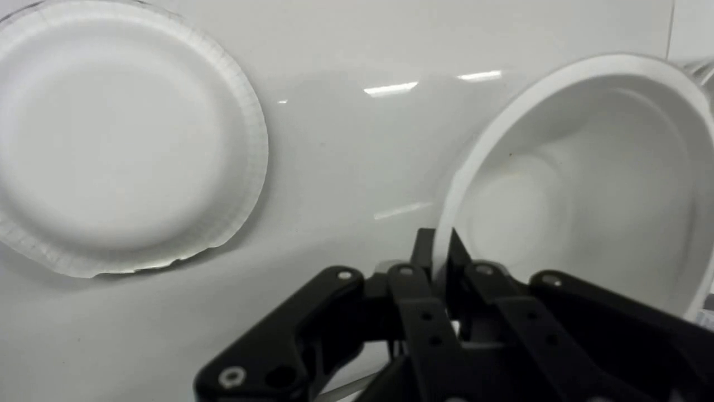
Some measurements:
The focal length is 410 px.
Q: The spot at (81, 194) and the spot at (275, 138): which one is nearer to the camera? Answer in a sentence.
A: That's the spot at (81, 194).
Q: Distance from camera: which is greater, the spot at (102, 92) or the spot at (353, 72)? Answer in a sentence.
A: The spot at (353, 72) is the farther one.
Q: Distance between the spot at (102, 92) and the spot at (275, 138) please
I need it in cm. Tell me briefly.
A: Roughly 9.9 centimeters in a straight line.
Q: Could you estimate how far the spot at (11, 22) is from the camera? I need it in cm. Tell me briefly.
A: Estimated at 19.4 centimeters.
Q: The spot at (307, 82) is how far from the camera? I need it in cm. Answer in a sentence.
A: It's 26.5 centimeters away.
